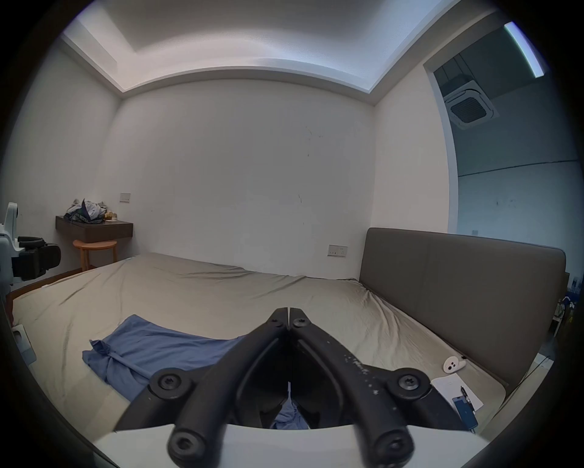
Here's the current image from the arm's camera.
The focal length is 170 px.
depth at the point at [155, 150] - 4.0 ft
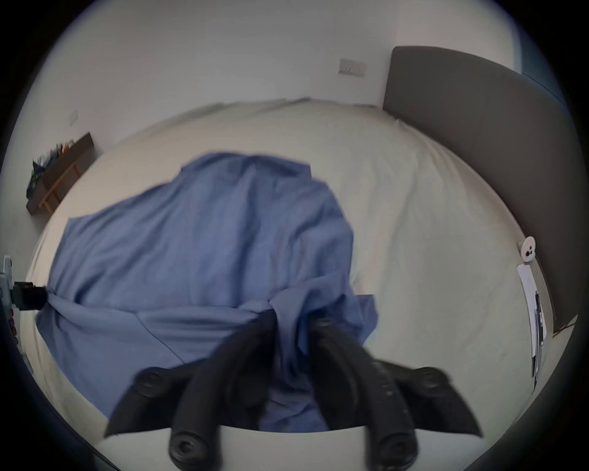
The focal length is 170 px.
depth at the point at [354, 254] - 0.6 ft
